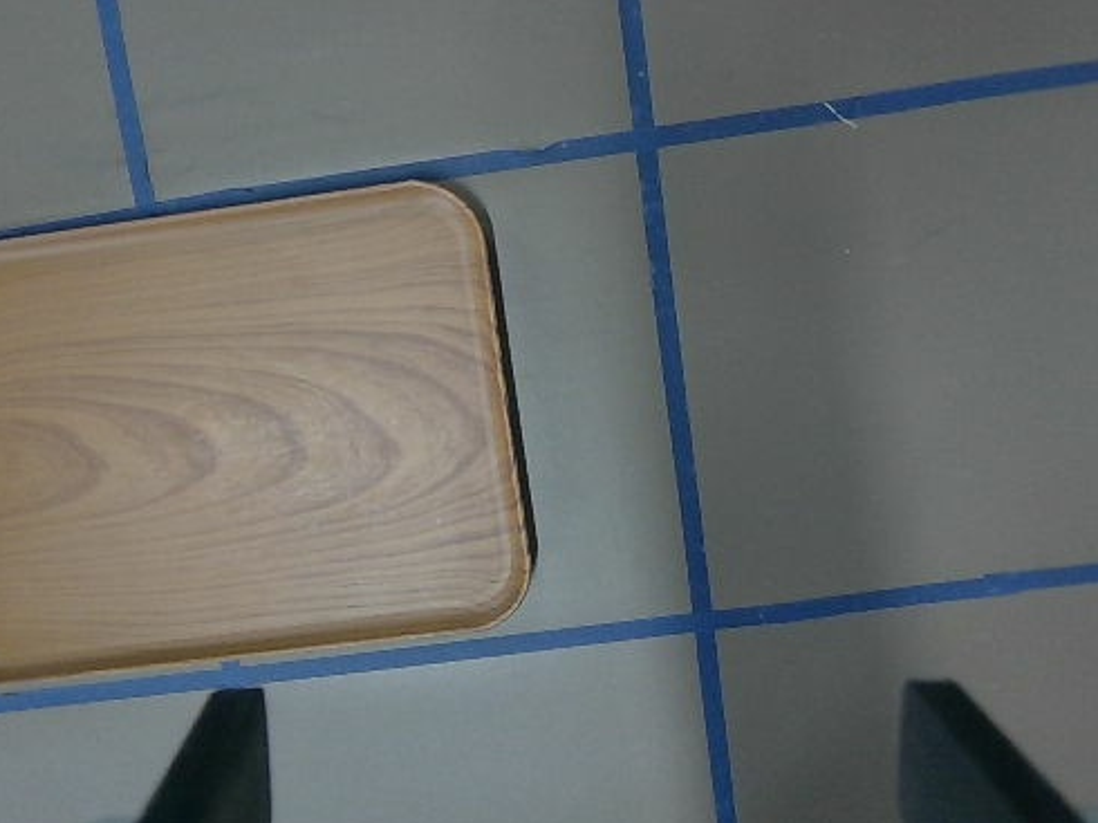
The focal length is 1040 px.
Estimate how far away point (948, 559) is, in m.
0.51
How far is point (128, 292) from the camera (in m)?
0.51
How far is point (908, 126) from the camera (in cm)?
48.6
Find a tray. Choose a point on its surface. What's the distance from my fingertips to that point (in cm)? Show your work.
Where the fingertips would meet: at (577, 711), depth ≈ 16.0 cm
Tray: at (189, 436), depth ≈ 52.0 cm
Forward = object depth - fingertip depth = 52.0 - 16.0 = 36.0 cm
Right of the fingertips ≈ -16.6 cm
Down from the fingertips ≈ -0.8 cm
Straight-line distance = √(forward² + right² + down²) = √(36.0² + (-16.6)² + (-0.8)²) = 39.7 cm
